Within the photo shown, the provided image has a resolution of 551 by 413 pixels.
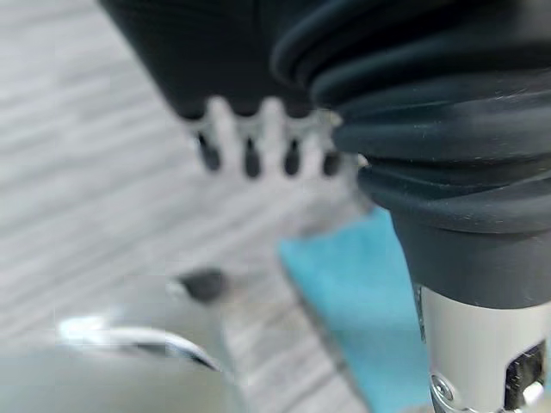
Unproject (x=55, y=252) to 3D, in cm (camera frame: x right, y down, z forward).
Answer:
(-40.4, 5.5, 48.3)

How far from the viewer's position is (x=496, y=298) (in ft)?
0.26

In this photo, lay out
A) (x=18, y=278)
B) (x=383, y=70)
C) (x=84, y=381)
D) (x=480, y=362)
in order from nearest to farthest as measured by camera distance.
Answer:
(x=383, y=70)
(x=480, y=362)
(x=84, y=381)
(x=18, y=278)

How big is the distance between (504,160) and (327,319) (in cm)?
46.6

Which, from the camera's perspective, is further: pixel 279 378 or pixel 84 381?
pixel 279 378

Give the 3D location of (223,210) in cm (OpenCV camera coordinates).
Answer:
(-12.1, -2.4, 55.8)

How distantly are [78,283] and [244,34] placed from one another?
558mm

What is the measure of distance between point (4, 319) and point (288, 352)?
47.8 centimetres

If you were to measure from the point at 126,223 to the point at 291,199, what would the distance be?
0.33 metres

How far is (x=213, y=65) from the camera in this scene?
78 millimetres

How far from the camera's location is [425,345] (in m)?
0.12

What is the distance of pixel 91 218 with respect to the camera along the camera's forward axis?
51.0cm

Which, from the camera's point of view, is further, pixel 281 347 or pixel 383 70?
pixel 281 347

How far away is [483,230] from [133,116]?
66.7 centimetres

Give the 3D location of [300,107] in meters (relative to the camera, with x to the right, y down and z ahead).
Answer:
(0.008, -0.046, 0.109)

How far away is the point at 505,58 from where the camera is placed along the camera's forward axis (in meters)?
0.05

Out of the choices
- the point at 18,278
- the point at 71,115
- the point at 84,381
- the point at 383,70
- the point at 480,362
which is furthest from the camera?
the point at 71,115

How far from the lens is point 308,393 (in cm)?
48.2

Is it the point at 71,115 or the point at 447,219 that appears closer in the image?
the point at 447,219

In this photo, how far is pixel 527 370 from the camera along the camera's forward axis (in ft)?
0.32

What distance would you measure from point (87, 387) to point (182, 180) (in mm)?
481

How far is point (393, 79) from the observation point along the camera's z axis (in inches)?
2.50

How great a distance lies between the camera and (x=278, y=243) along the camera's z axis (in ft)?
1.81
